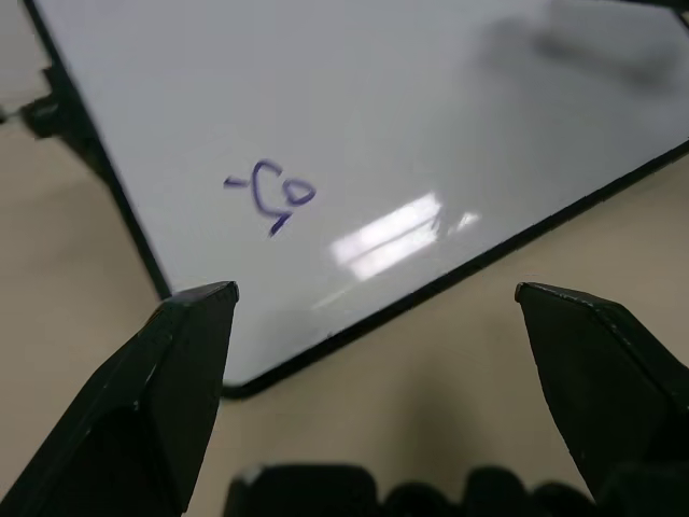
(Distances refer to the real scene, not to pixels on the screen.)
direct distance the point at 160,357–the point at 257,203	3.8 inches.
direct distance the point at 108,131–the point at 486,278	5.9 inches.
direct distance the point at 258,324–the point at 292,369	0.7 inches.
